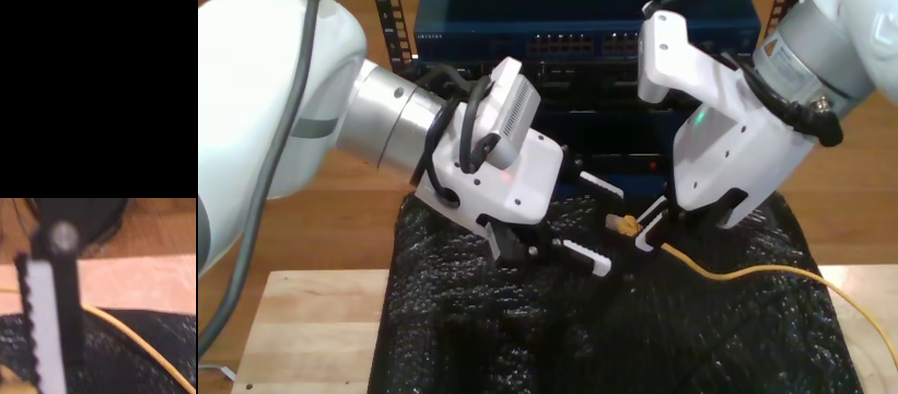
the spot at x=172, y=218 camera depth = 2.21 metres
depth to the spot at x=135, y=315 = 0.54 metres
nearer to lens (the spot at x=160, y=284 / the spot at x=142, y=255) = The spot at x=160, y=284
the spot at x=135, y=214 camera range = 2.19 metres
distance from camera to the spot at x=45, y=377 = 0.17 metres
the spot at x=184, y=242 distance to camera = 2.11 metres
